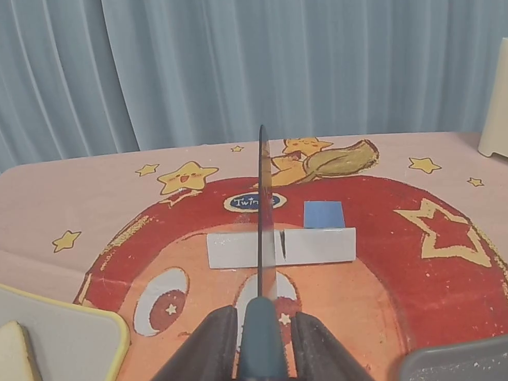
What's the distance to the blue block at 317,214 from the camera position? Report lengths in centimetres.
About 25.7 centimeters
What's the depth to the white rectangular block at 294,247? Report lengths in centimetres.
About 20.1 centimeters
